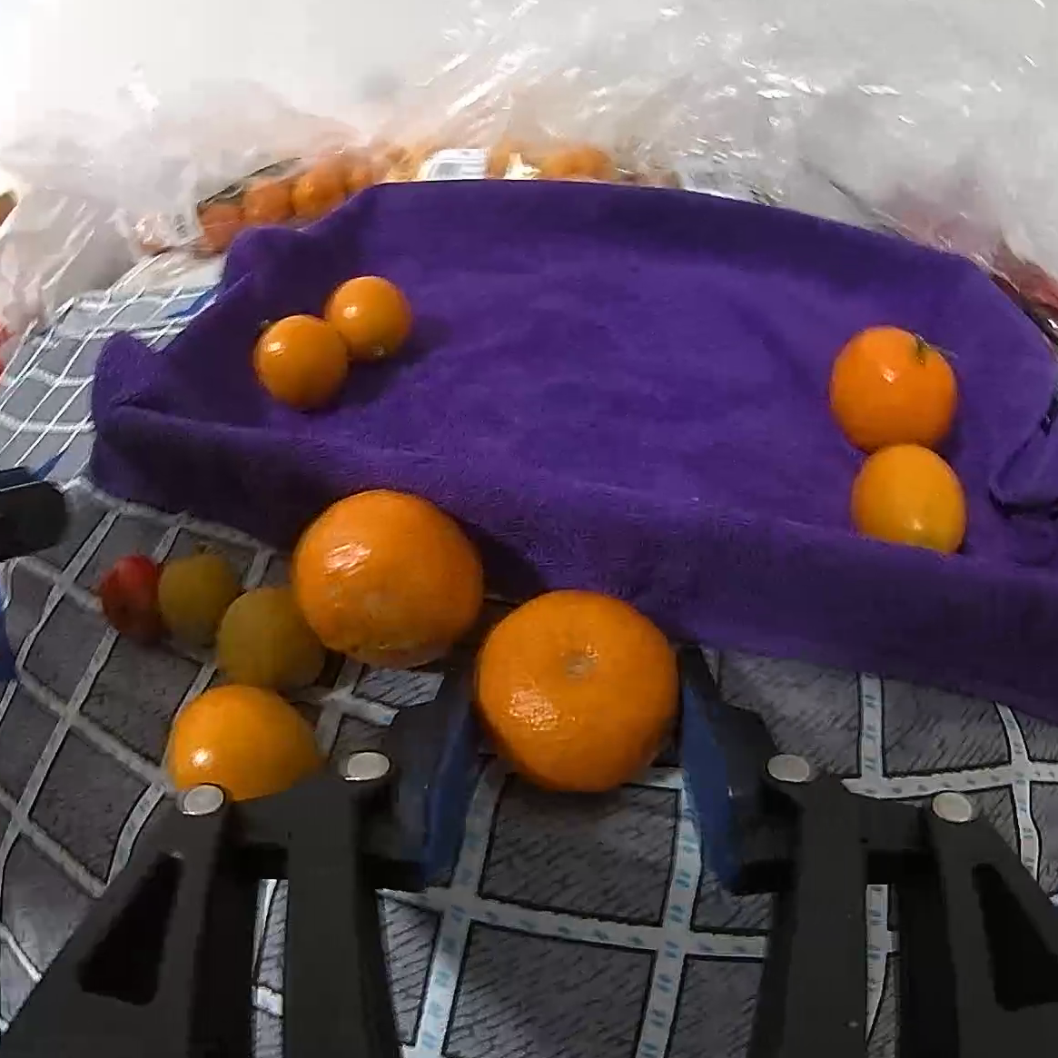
Input: If the image were spun a whole turn in its own plane, would the glossy round orange mandarin near (578, 688) lie to the right or left of the small red fruit near (133, 593)?
(1) left
(2) right
Output: 2
Input: Passing an item from the spot of the glossy round orange mandarin near (578, 688) to the spot of the small red fruit near (133, 593), which image direction does it move: left or right?
(1) left
(2) right
Output: 1
